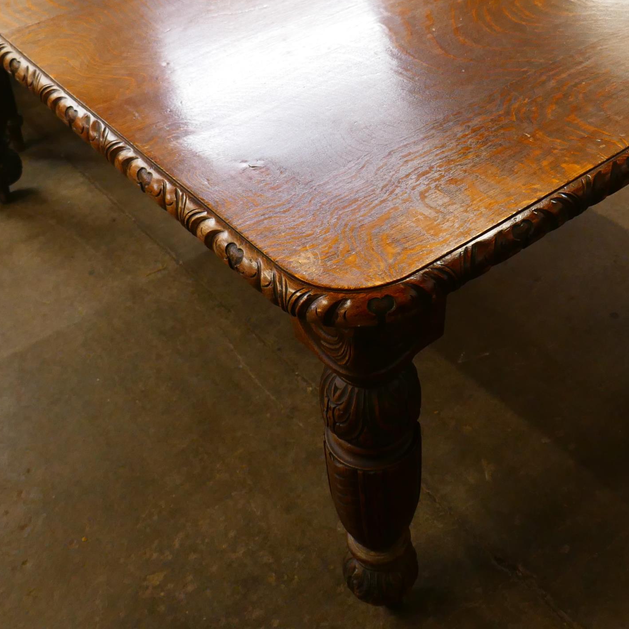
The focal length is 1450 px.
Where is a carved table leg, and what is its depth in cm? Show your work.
Position in the image: (373, 446)
Edge pixels: (368, 328), (379, 603)
Span in pixels = sqrt((379 - 368)^2 + (603 - 328)^2) = 275 px
True span ≈ 48.4 cm
Depth = focal length * true span / span in pixels = 1450 * 48.4 / 275 = 255.2 cm
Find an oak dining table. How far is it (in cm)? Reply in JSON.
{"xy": [379, 63], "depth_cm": 264.1}
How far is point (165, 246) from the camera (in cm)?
382.1
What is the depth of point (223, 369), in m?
3.406
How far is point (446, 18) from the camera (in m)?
2.768
